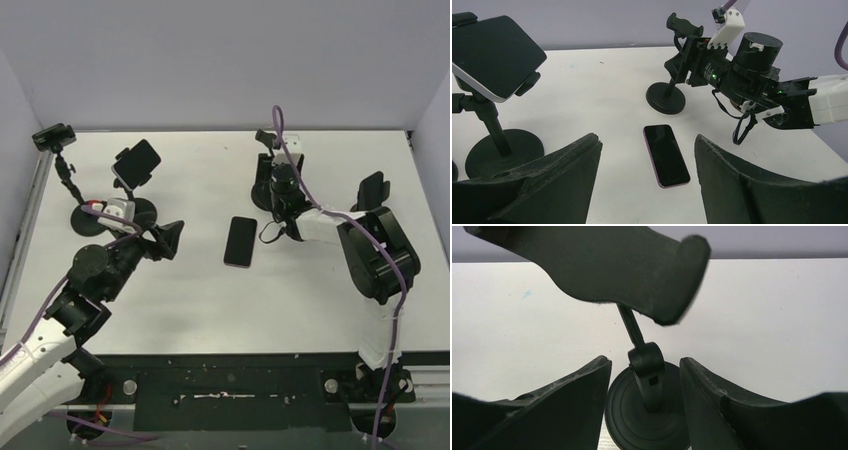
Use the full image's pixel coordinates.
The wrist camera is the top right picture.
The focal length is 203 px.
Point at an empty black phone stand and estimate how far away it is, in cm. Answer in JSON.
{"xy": [665, 98], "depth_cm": 55.0}
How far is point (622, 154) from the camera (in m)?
0.420
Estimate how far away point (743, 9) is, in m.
0.814
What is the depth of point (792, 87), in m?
0.306
